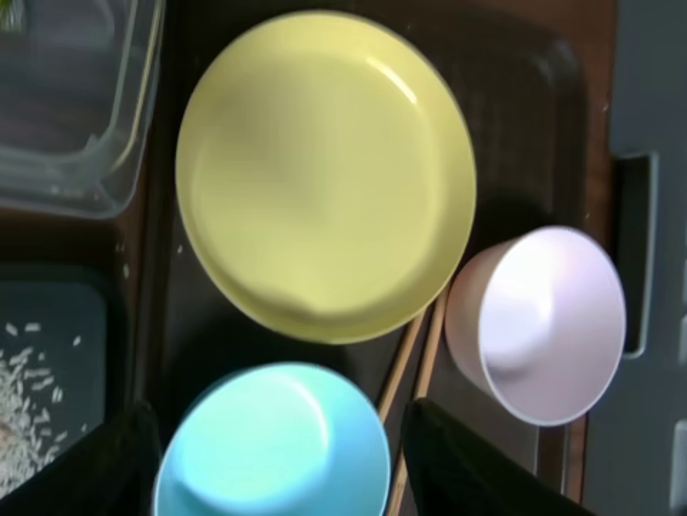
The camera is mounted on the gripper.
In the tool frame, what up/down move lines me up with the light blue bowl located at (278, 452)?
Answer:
14.8 cm down
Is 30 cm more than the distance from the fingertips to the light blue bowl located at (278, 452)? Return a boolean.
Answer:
True
